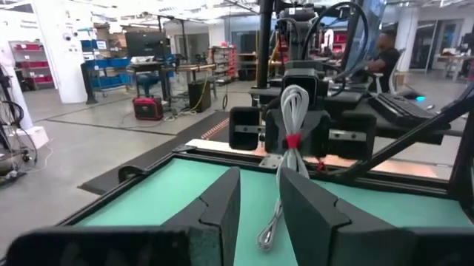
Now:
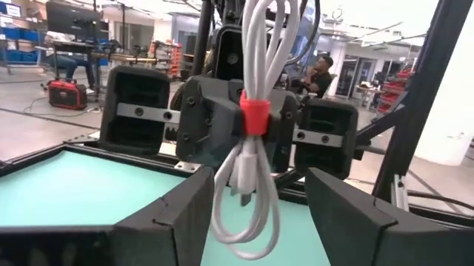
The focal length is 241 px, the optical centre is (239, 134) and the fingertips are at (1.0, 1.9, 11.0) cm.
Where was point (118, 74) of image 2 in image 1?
[234, 112]
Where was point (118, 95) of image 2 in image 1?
[235, 122]
